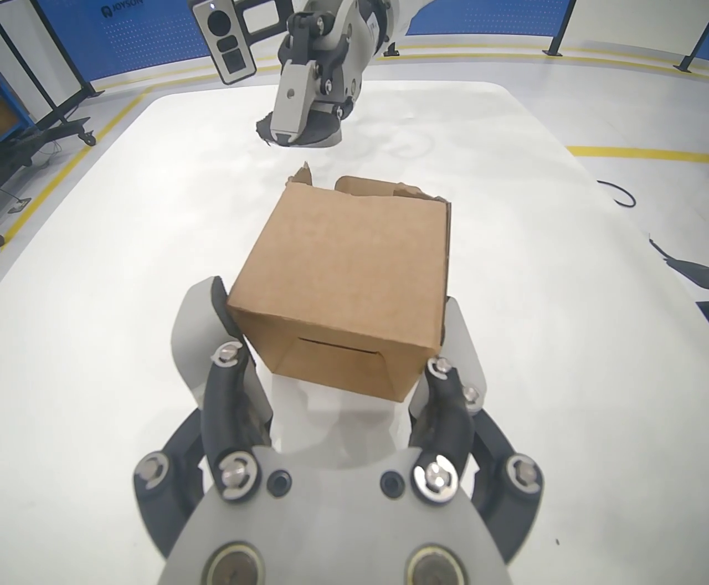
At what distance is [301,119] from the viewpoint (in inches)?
6.52

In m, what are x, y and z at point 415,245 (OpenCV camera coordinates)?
(0.033, -0.022, 0.112)

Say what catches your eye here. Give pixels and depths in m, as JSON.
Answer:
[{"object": "carton", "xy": [344, 270], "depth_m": 0.103}]

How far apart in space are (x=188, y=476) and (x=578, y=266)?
282mm

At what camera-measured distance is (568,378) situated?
156mm

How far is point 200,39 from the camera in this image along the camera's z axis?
215.3cm

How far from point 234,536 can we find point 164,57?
11.550 ft

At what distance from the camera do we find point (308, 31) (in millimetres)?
155

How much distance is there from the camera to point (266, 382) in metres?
0.16

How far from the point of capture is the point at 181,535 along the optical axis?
0.158 ft

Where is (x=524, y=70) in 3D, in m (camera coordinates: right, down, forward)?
(1.531, -1.868, 2.011)

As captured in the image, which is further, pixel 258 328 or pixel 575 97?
pixel 575 97

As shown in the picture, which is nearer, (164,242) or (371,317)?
(371,317)

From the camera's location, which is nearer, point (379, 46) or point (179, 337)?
point (179, 337)

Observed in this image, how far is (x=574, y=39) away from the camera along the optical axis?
2137 mm

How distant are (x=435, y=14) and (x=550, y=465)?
127.23 inches

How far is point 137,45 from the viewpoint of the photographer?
7.015ft

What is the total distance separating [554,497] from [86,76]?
13.328 ft
